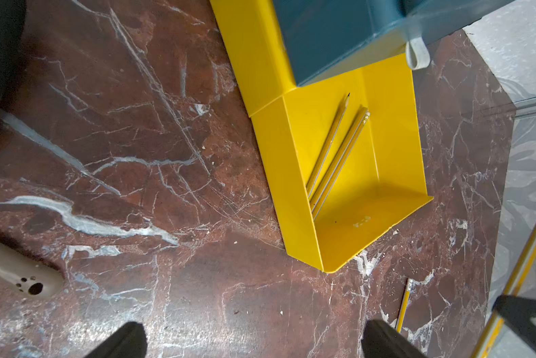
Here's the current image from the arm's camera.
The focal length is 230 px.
how far is the yellow pencil at <342, 105> in front of gripper along the direction its pointing
Measure in centimetres. 24.4 cm
From the camera's perspective on the wrist, up or down to point at the yellow pencil at <342, 105>? Up
What's the range from the camera to the beige scoop handle at <20, 268>, in centimetres? 14.9 cm
What left-right shift would put the TCP in line with the yellow pencil at <342, 105>, in centimetres? Right 11.1 cm
From the jaws, how far left or right is the beige scoop handle at <20, 268>, in centimetres? Left 15.2 cm
